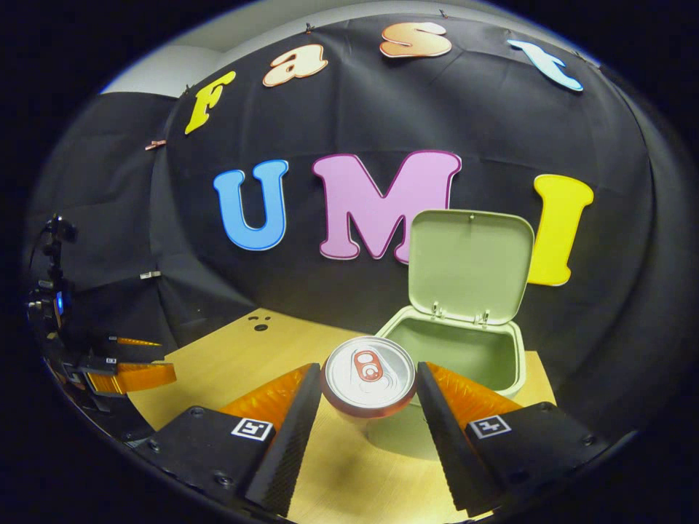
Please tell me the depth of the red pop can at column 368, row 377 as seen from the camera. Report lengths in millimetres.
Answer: 119 millimetres
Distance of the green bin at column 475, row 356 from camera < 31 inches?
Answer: Yes
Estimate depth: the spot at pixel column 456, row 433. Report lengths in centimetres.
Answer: 5.9 centimetres
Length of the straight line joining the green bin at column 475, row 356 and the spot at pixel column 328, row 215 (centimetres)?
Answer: 50.9 centimetres
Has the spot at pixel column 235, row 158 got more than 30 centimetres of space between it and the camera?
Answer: Yes
